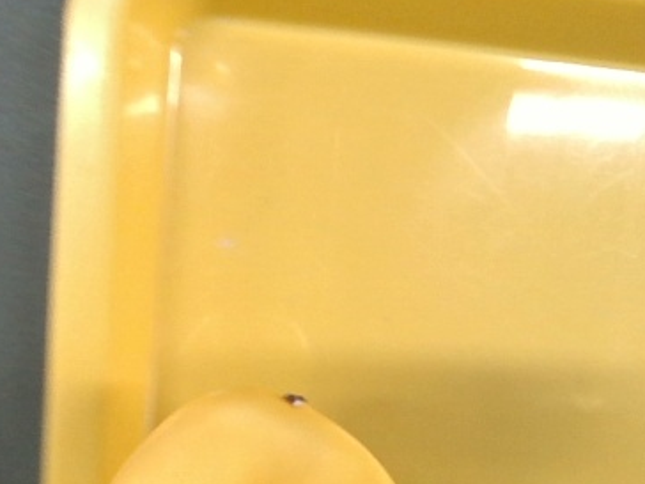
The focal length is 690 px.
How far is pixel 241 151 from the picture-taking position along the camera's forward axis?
0.210m

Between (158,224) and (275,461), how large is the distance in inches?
3.95

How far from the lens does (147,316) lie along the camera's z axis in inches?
7.96

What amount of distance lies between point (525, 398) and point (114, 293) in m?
0.134

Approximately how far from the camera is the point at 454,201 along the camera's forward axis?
8.64 inches

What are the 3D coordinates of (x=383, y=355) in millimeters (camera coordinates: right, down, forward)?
(19, 36, 217)

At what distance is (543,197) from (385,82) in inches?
2.45

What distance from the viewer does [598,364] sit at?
22.8cm

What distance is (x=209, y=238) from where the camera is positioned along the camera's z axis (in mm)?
209

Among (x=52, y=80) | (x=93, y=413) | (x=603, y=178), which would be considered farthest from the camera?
(x=603, y=178)

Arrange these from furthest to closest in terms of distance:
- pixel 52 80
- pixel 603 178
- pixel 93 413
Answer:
pixel 603 178
pixel 52 80
pixel 93 413

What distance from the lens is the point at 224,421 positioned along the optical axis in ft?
0.429

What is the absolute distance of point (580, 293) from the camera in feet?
0.742

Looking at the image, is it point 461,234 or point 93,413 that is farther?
point 461,234

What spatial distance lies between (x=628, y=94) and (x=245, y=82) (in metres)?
0.121

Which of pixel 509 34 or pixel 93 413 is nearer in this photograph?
pixel 93 413

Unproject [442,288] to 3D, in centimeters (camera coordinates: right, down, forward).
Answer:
(3.8, 1.5, 21.9)

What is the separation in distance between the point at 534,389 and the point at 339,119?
0.107 metres

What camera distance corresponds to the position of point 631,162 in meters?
0.227

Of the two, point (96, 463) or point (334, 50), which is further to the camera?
point (334, 50)

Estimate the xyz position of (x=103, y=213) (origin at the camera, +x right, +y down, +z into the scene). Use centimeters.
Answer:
(-5.8, -0.7, 18.1)

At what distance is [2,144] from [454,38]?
140mm

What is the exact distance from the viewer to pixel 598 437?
22.8 centimetres
